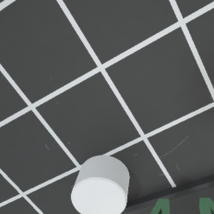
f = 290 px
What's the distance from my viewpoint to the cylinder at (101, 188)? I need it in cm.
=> 13.4 cm from the camera.
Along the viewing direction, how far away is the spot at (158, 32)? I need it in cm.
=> 12.5 cm from the camera.
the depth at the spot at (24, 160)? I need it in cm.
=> About 15.9 cm from the camera.
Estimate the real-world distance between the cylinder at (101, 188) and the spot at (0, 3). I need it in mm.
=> Roughly 87 mm.
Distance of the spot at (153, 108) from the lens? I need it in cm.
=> 13.7 cm or so.
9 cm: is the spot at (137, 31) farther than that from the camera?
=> yep
